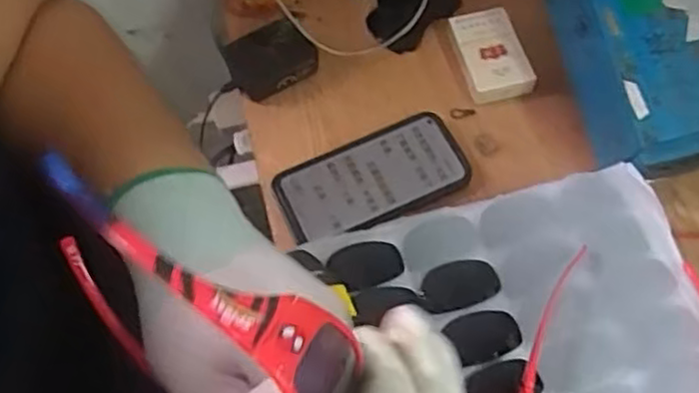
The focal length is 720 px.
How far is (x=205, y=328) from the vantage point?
0.918ft

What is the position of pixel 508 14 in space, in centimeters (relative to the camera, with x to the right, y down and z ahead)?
(15.4, -17.7, 69.5)

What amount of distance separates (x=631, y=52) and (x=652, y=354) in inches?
9.17

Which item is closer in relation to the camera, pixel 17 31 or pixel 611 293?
pixel 17 31

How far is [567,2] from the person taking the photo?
58.8 centimetres

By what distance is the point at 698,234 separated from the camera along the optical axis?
60.8 centimetres

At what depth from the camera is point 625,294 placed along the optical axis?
48.7cm

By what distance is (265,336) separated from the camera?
20.3 centimetres

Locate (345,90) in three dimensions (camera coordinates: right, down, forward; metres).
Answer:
(-0.004, -0.100, 0.677)

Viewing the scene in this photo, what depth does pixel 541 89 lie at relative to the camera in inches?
26.64

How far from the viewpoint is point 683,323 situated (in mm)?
474

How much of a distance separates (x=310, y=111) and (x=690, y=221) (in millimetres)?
350

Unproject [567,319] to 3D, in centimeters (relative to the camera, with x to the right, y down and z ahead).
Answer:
(14.7, 8.3, 48.3)

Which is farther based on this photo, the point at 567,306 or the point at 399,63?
the point at 399,63

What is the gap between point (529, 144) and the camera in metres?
0.656

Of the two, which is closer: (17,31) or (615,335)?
(17,31)

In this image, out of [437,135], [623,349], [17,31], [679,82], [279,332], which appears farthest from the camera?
[437,135]

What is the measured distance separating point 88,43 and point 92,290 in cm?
15.2

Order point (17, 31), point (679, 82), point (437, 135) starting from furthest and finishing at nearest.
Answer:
point (437, 135)
point (679, 82)
point (17, 31)

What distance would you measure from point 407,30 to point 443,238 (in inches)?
11.27

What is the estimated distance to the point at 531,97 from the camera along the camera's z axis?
2.212 ft

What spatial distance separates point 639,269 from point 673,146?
0.389 feet

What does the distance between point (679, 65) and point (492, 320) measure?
0.829 ft
